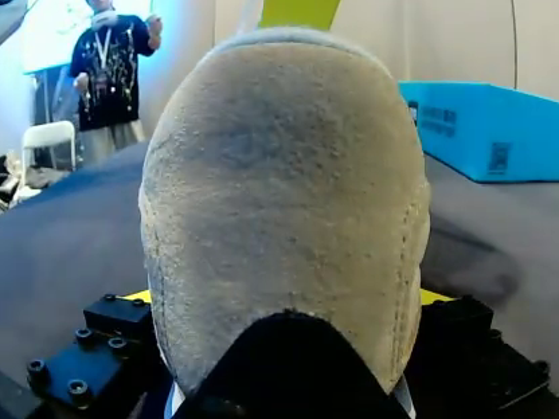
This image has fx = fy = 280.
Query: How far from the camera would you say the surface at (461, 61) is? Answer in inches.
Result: 54.2
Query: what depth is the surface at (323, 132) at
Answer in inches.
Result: 2.4
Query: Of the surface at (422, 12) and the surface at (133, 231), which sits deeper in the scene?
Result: surface at (422, 12)
